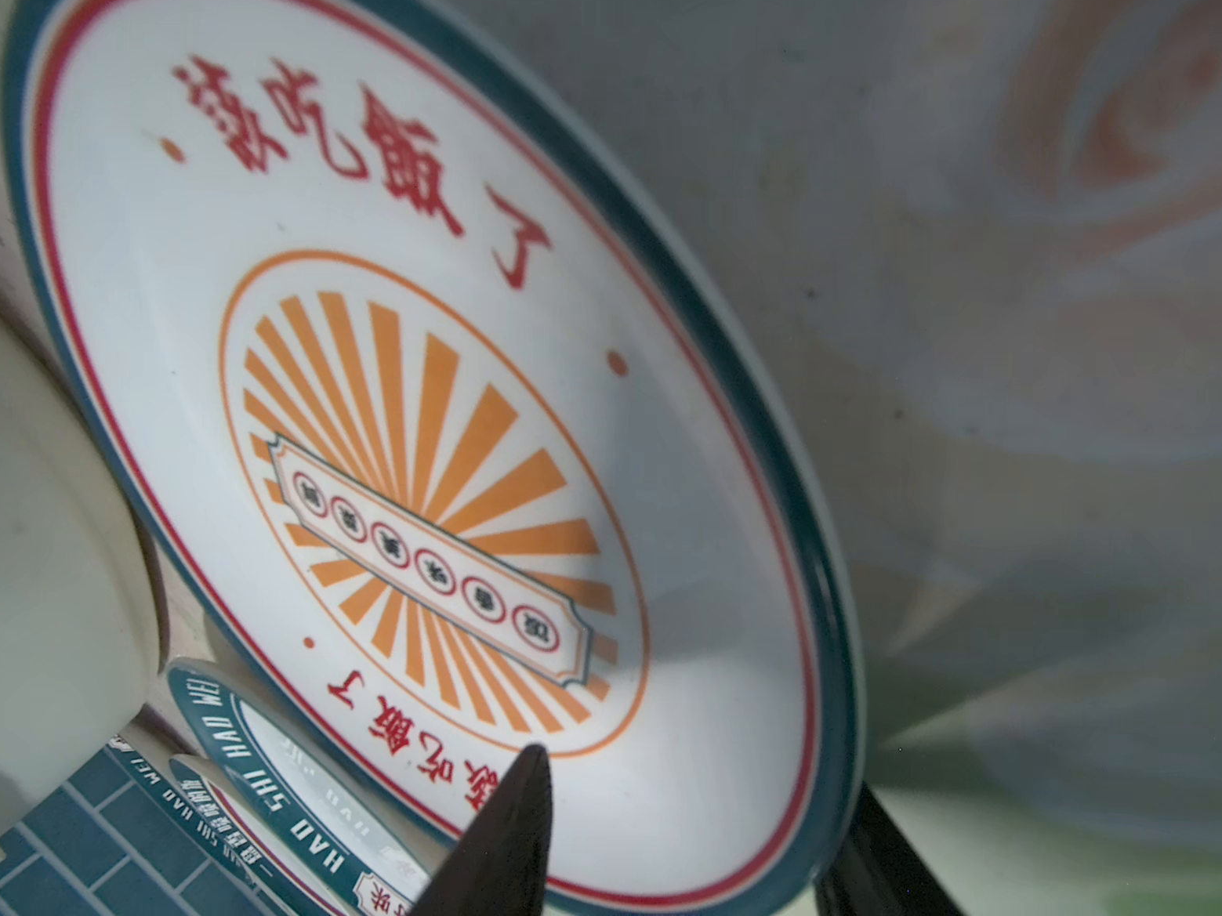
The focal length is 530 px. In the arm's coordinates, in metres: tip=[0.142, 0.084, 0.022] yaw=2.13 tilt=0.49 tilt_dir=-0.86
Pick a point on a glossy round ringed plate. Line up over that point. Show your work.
Glossy round ringed plate: pixel (429, 401)
Going straight down, the gripper lands at: (691, 715)
Gap right in the picture ≈ -0.047 m
Gap up in the picture ≈ 0.054 m
Picture right, in the arm's axes = (cos(yaw), sin(yaw)) = (cos(2.13), sin(2.13)) = (-0.531, 0.848)
Picture up, in the arm's axes = (-sin(yaw), cos(yaw)) = (-0.848, -0.531)
Move = gap right × picture right + gap up × picture up = -0.047 × (-0.531, 0.848) + 0.054 × (-0.848, -0.531) = (-0.021, -0.069) m
Goal = tip + move = (0.142, 0.084) + (-0.021, -0.069) = (0.121, 0.015) m
Length of the move = √((-0.021)² + (-0.069)²) = 0.072 m
Lined up to begin with (within 0.02 m)? 0.072 ≥ 0.02, so no
